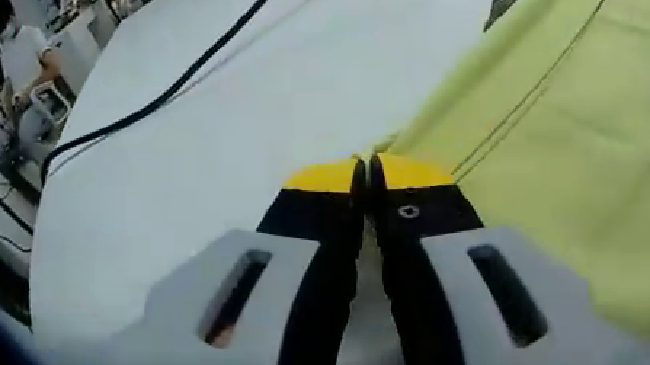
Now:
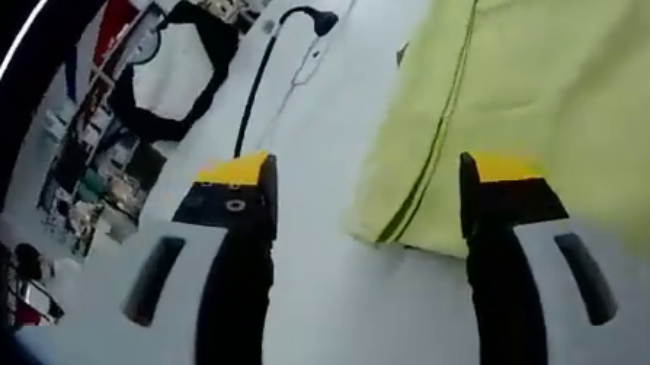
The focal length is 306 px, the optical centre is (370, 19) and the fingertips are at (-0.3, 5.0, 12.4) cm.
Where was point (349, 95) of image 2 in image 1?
[413, 17]
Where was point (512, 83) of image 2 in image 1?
[611, 111]
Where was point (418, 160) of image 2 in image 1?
[483, 129]
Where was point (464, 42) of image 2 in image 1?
[574, 38]
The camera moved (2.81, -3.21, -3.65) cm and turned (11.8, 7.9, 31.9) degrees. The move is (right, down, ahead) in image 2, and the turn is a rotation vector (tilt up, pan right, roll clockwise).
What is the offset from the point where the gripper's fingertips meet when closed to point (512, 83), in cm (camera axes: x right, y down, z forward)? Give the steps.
Match in image 1: (611, 111)
Lens distortion: too large to triangulate
Depth ≈ 14.7 cm
Right of the camera ≈ 7.5 cm
Down from the camera ≈ 3.4 cm
From the fingertips = (right, down, depth) − fingertips = (7.5, 3.4, 14.7) − (-0.3, 5.0, 12.4) = (7.8, -1.6, 2.3) cm
Would closing now pinch that exact spot? no
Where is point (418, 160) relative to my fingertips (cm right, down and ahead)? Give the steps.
Match in image 1: (483, 129)
Lens distortion: too large to triangulate
Depth ≈ 15.1 cm
Right of the camera ≈ 2.5 cm
Down from the camera ≈ 7.6 cm
From the fingertips = (right, down, depth) − fingertips = (2.5, 7.6, 15.1) − (-0.3, 5.0, 12.4) = (2.8, 2.6, 2.7) cm
Would closing now pinch that exact spot? no
